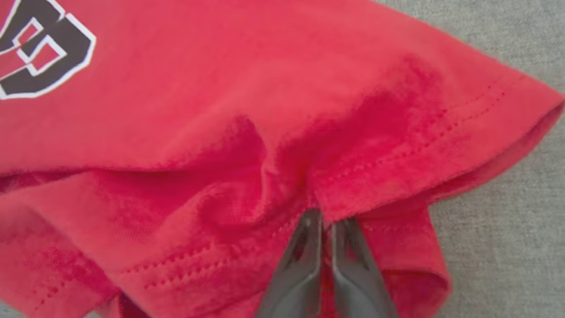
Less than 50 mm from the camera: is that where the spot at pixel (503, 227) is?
no
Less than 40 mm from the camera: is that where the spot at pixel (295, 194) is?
no
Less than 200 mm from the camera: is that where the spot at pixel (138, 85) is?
yes
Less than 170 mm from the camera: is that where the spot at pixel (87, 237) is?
yes
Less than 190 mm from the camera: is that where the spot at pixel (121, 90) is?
yes
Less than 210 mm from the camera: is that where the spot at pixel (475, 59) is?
yes
